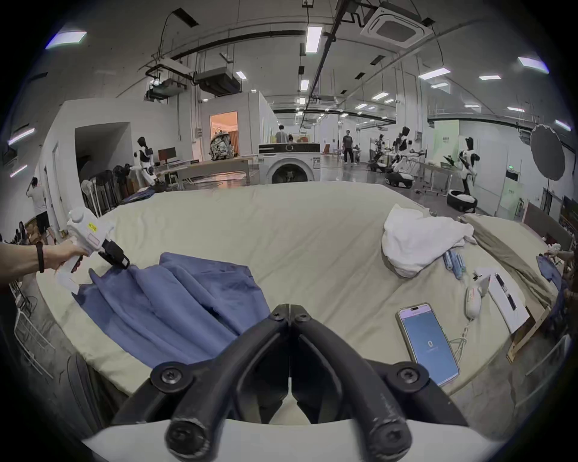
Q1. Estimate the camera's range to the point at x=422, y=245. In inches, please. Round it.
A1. 14 in

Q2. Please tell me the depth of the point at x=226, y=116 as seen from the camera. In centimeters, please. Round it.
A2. 524 cm

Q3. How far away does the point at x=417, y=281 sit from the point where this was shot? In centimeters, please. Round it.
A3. 28 cm

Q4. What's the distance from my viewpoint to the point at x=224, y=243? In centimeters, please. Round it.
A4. 44 cm

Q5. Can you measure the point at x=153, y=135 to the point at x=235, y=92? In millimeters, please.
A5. 3297 mm

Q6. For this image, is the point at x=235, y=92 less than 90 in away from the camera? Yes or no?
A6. no

